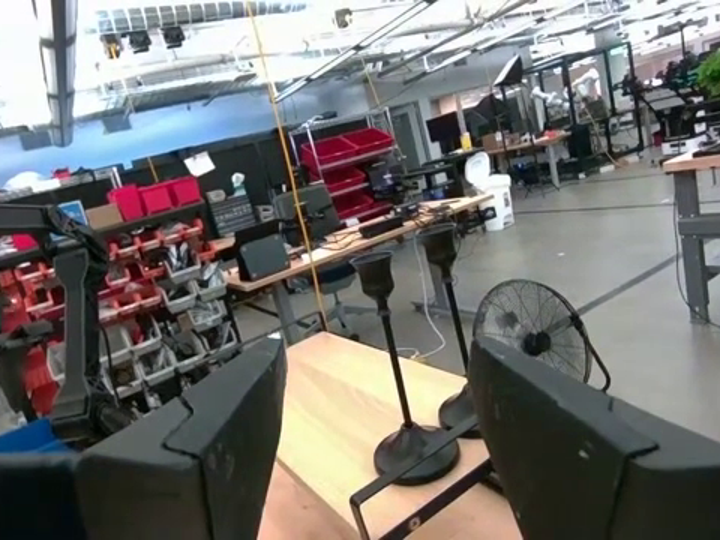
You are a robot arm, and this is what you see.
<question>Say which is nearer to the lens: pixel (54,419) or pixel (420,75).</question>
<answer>pixel (54,419)</answer>
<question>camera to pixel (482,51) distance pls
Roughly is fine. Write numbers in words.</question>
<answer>five hundred thirty-nine centimetres</answer>
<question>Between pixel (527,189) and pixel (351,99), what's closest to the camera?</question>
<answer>pixel (351,99)</answer>
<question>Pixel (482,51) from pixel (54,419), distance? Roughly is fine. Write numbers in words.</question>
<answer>five hundred sixty-seven centimetres</answer>
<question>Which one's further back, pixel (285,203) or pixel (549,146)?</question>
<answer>pixel (549,146)</answer>
